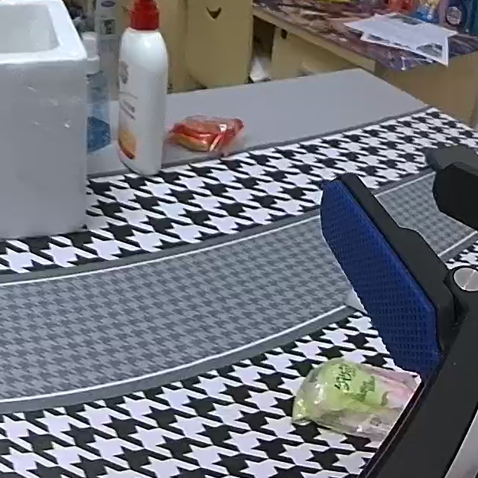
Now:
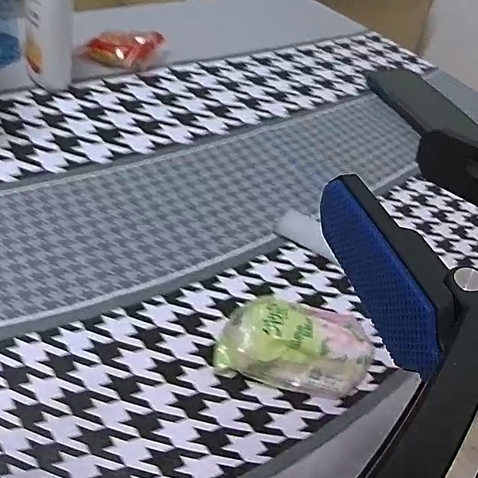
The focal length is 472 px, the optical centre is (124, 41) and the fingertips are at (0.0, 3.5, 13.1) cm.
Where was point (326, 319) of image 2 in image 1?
[386, 376]
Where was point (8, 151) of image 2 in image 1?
[107, 232]
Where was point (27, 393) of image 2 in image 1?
[135, 441]
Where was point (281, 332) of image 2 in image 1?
[350, 387]
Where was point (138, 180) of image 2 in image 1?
[226, 259]
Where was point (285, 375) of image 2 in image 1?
[351, 422]
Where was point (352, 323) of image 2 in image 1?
[407, 380]
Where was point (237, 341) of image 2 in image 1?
[313, 395]
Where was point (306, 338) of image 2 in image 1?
[369, 392]
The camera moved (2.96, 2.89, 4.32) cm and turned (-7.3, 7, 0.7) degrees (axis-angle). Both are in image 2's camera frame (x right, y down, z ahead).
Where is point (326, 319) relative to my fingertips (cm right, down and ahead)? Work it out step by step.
In image 1: (386, 376)
Lens distortion: too large to triangulate
Depth by eye ≈ 20.6 cm
Right of the camera ≈ 10.9 cm
Down from the camera ≈ 15.0 cm
Offset = (right, down, depth) - fingertips = (10.9, 15.0, 20.6) - (0.0, 3.5, 13.1) = (10.9, 11.5, 7.5) cm
Is that point where the fingertips would close? no
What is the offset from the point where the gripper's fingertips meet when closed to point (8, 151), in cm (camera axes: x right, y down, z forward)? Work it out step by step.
In image 1: (107, 232)
Lens distortion: too large to triangulate
Depth by eye ≈ 35.0 cm
Right of the camera ≈ -9.0 cm
Down from the camera ≈ 8.5 cm
Offset = (right, down, depth) - fingertips = (-9.0, 8.5, 35.0) - (0.0, 3.5, 13.1) = (-9.0, 5.0, 21.9) cm
Is that point where the fingertips would close? no
